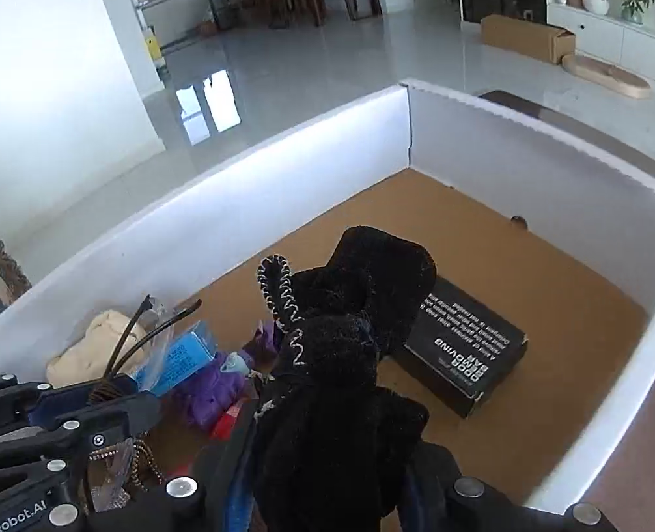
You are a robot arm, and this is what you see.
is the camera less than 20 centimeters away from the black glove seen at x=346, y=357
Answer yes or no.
yes

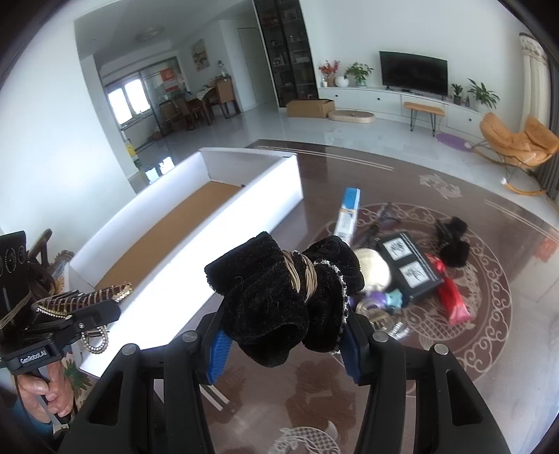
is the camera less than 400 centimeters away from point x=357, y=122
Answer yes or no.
yes

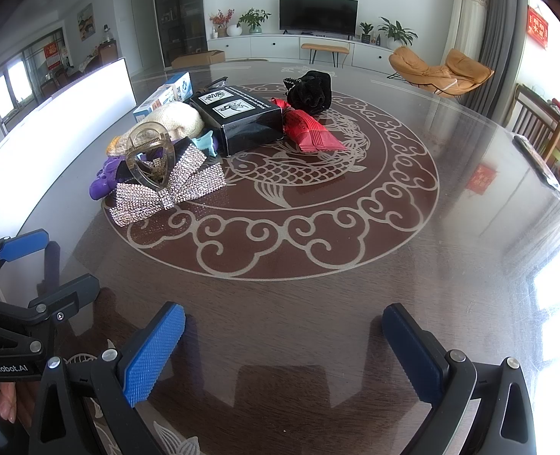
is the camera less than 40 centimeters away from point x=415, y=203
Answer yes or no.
yes

